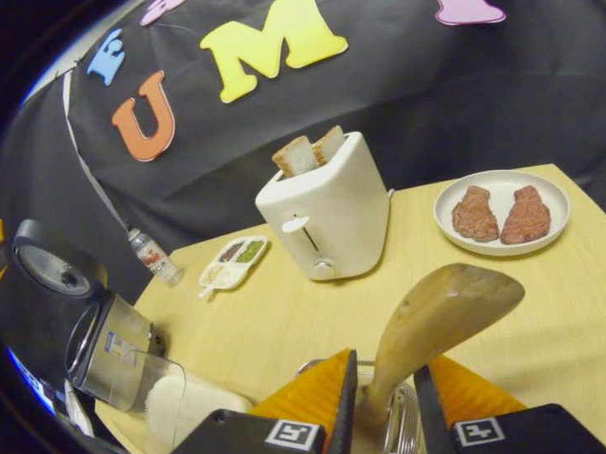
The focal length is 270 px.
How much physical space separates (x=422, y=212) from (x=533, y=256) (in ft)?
0.685

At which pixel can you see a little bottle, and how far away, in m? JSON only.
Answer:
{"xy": [156, 258], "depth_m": 0.628}

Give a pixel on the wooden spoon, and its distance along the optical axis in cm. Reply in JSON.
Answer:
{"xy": [428, 330], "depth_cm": 6.8}

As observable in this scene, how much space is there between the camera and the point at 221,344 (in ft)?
1.244

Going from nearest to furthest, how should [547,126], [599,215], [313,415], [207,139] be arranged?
[313,415] < [599,215] < [547,126] < [207,139]

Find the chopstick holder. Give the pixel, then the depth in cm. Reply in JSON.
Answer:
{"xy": [389, 435], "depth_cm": 10.5}

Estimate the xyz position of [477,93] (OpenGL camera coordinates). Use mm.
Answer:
(352, 354, -435)

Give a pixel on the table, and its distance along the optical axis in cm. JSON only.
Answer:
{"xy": [593, 334], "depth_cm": 11.1}

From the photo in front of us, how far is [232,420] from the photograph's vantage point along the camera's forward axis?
2.60 inches

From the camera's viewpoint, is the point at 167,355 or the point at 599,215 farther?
the point at 167,355

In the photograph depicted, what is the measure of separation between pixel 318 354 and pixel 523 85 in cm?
71.4

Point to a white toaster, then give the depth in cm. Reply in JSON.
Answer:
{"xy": [332, 209], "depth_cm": 30.7}

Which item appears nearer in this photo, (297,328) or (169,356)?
(297,328)

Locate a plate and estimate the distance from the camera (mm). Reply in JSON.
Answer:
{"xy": [502, 214], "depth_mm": 299}

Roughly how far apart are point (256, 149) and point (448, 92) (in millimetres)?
501

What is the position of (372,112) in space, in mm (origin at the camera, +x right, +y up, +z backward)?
(140, 300, -552)

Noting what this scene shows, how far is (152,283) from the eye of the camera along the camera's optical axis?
2.633 ft

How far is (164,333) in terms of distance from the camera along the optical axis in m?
0.499

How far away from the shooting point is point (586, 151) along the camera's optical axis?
1.187 ft

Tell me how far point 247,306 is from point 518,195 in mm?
476

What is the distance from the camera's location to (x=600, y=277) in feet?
0.470

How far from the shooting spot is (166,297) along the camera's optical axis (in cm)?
63.9

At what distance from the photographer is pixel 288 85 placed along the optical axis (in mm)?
579
